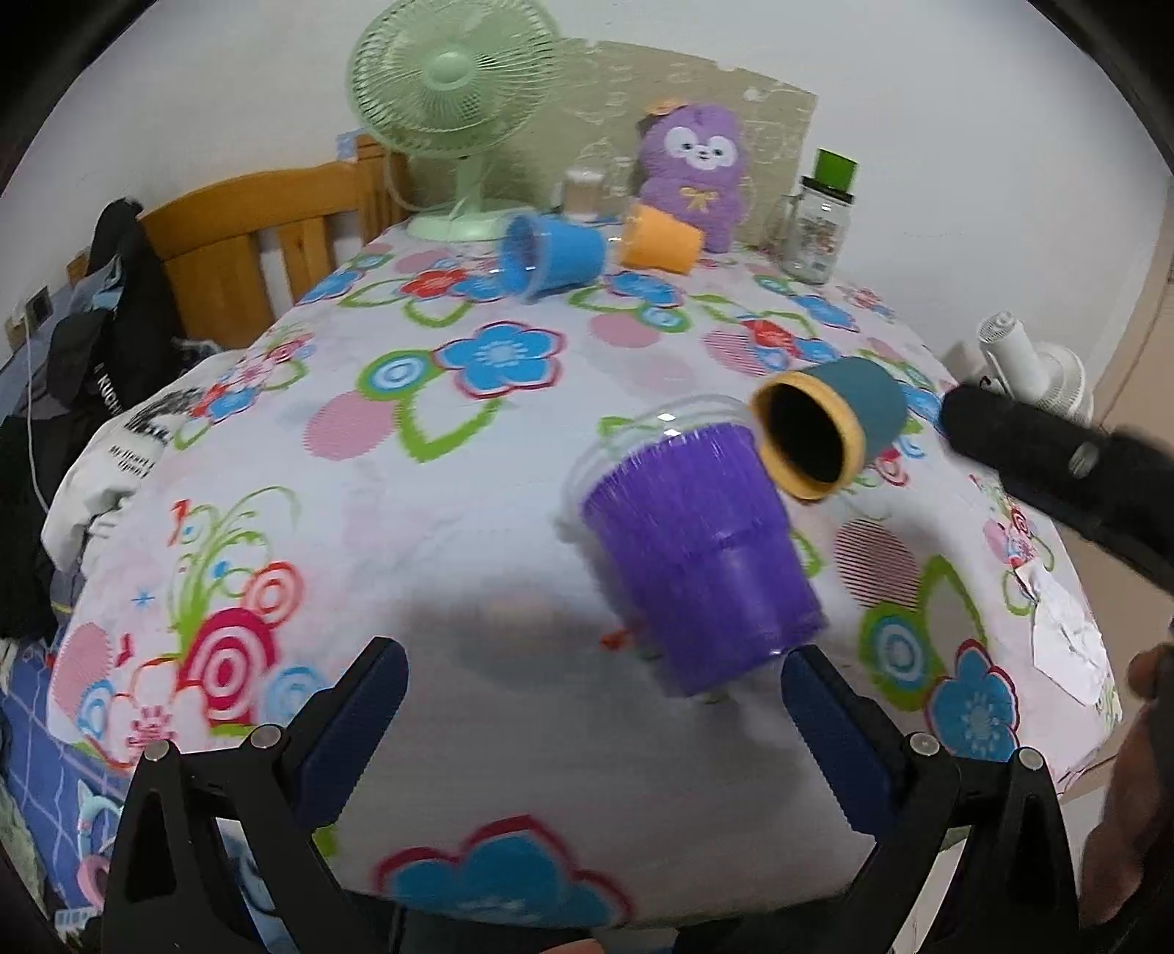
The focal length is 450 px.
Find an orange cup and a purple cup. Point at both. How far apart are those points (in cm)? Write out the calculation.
Orange cup: pixel (654, 240), depth ~ 37.6 cm
Purple cup: pixel (690, 521), depth ~ 13.0 cm
Difference across the image ~ 26.6 cm
Depth difference = 37.6 - 13.0 = 24.6 cm
Total distance = sqrt(difference across the image**2 + depth difference**2) = sqrt(26.6**2 + 24.6**2) = 36.2 cm
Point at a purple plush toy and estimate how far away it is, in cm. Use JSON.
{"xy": [695, 157], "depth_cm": 42.1}
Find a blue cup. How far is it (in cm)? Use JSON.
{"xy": [548, 253], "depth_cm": 29.5}
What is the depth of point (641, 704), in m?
0.147
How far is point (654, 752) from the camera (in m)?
0.136
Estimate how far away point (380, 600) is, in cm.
16.1
